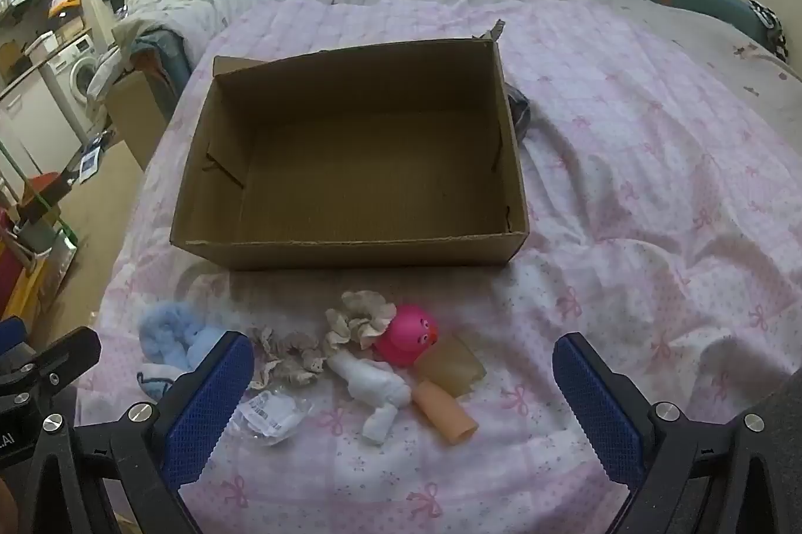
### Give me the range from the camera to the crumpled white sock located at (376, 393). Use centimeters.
~21.6 centimeters.

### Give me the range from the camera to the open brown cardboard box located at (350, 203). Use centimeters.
~35.1 centimeters.

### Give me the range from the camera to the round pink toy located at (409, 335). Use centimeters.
~23.2 centimeters.

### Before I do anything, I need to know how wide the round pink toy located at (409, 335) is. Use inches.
~1.3 inches.

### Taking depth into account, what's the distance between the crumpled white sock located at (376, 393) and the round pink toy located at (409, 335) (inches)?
~1.8 inches.

